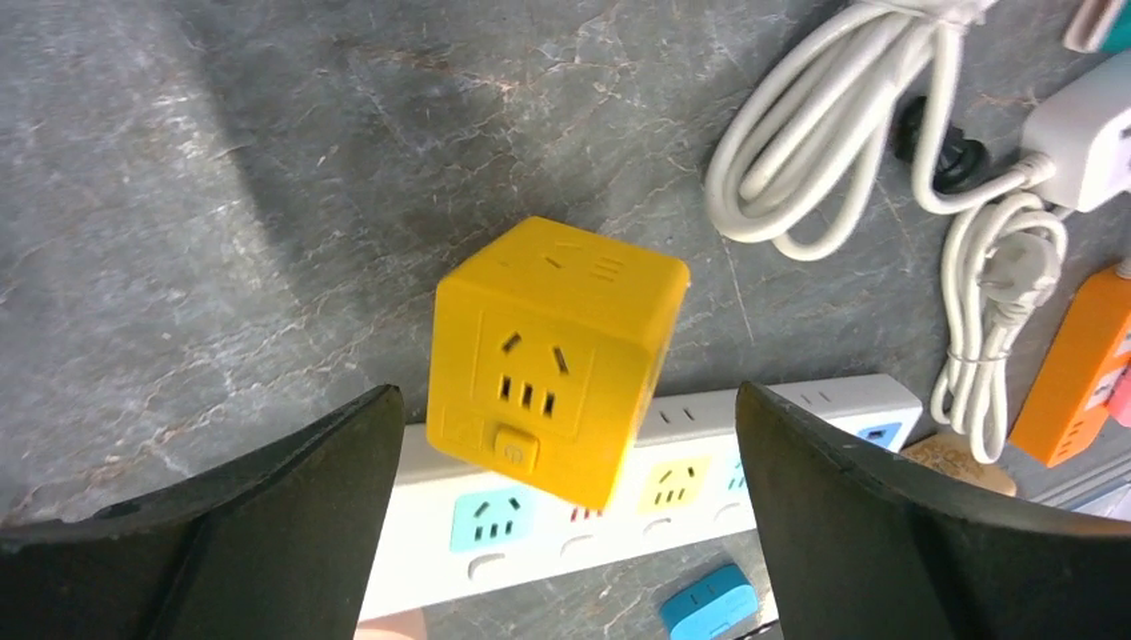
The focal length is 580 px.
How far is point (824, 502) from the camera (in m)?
0.096
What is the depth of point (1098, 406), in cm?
40.3
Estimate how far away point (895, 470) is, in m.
0.088
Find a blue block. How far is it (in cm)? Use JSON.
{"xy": [708, 607], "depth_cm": 37.6}
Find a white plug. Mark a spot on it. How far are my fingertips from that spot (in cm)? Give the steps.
Where the fingertips would meet: pixel (566, 394), depth ≈ 14.9 cm
White plug: pixel (1078, 126), depth ≈ 24.8 cm
Forward = object depth - fingertip depth = 24.8 - 14.9 = 9.9 cm
Right of the fingertips ≈ 22.0 cm
Down from the fingertips ≈ -10.4 cm
Total distance = √(forward² + right² + down²) = √(9.9² + 22.0² + (-10.4)²) = 26.3 cm
